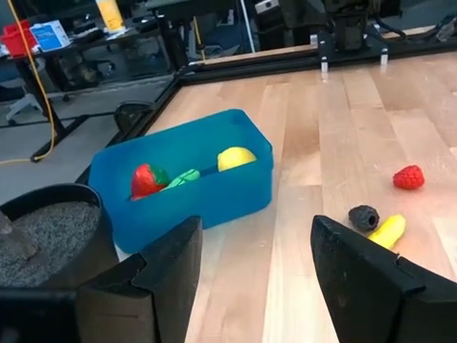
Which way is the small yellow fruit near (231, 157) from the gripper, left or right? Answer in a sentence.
I'm going with left.
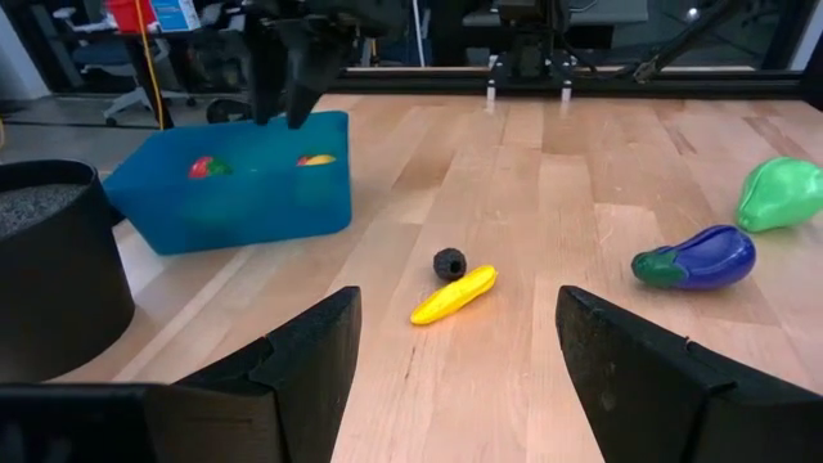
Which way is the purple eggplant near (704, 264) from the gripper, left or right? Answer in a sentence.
I'm going with right.
